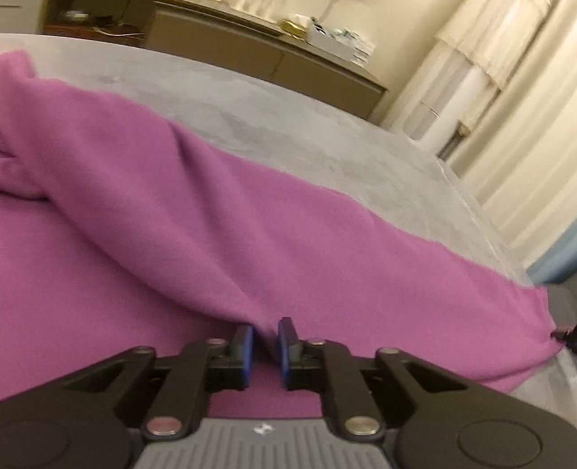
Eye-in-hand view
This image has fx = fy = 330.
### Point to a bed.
I don't see any bed in this image.

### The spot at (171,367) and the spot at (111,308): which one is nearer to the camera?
Closer: the spot at (171,367)

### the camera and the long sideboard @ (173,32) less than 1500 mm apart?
Yes

